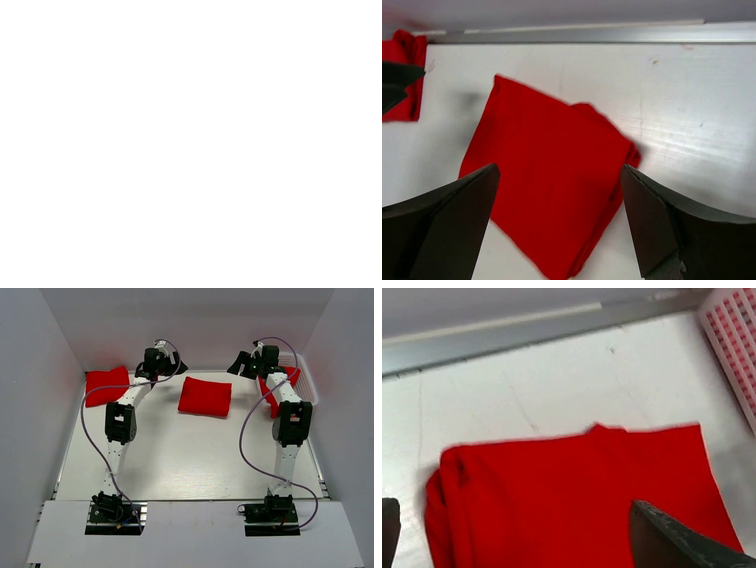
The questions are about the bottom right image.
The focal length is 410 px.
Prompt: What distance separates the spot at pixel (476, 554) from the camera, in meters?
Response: 0.243 meters

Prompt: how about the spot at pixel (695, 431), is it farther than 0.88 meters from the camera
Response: no

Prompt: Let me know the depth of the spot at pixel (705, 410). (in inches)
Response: 18.7 inches

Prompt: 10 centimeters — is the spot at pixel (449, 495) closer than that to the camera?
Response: no

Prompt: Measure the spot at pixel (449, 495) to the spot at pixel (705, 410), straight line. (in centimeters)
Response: 32.6 centimeters

